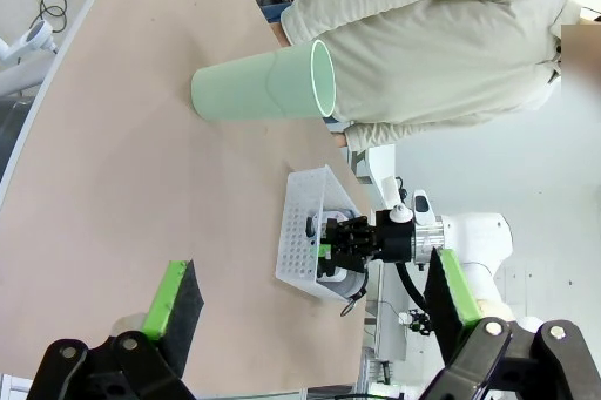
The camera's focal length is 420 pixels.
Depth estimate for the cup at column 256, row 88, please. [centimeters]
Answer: Somewhere near 46.1 cm.
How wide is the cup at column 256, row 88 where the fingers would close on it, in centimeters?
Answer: 7.4 cm
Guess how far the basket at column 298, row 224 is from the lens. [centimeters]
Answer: The depth is 70.9 cm.
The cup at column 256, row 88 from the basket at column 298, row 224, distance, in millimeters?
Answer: Around 320 mm, point to point.
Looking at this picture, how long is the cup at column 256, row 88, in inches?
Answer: I'd put the cup at column 256, row 88 at 6.8 in.
